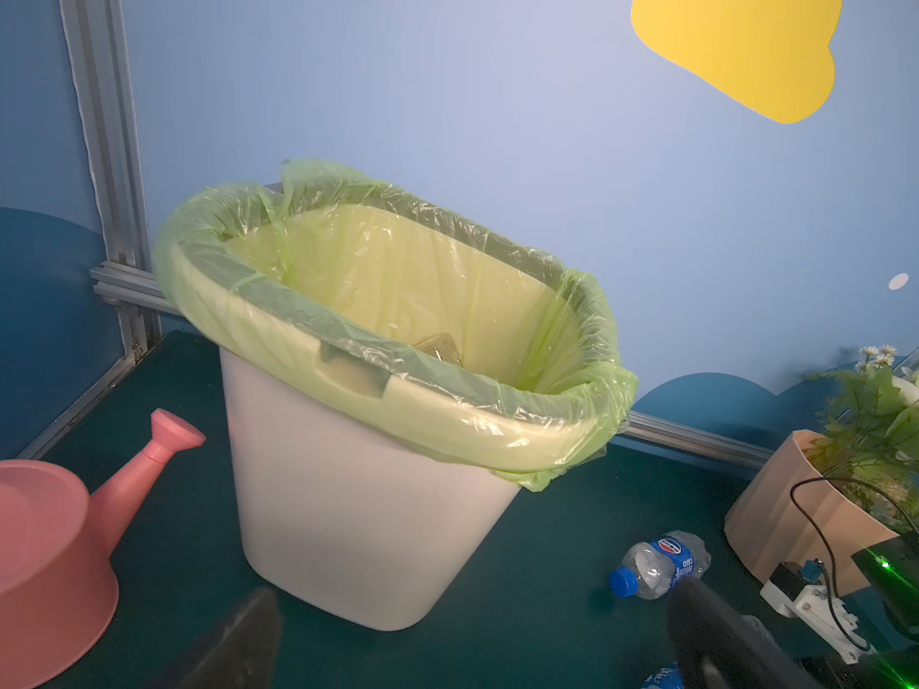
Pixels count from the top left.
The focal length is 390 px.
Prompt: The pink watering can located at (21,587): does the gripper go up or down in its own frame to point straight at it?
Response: down

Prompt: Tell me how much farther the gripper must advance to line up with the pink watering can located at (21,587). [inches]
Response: roughly 3.4 in

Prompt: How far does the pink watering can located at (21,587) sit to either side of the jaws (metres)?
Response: 0.247 m left

